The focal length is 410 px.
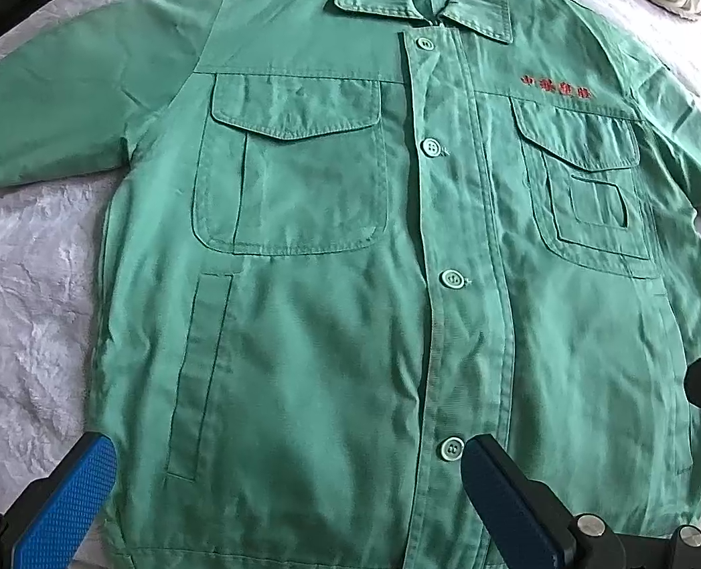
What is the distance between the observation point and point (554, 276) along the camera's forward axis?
252 mm

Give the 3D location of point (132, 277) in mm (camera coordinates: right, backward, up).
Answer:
(-139, -241, 6)

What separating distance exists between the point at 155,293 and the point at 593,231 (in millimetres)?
308

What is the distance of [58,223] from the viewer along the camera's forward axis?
25.9cm

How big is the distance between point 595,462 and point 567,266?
0.13m

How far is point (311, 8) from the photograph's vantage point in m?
0.32

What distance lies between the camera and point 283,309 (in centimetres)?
24.1

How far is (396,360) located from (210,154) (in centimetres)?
19.4

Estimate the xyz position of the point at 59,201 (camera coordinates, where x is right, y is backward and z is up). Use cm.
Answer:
(-22.7, -26.5, 7.1)

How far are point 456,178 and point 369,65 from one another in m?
0.12

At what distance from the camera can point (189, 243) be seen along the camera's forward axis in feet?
0.83

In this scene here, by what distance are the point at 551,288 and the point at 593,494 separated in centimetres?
13.8

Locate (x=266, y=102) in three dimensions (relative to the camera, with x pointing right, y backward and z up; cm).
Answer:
(-6.0, -29.3, 14.1)

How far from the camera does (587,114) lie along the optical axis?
1.008 ft

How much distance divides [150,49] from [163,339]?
0.26 metres

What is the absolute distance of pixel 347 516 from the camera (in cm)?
20.6

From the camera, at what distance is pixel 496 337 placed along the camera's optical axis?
234 mm

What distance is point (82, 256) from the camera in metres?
0.25
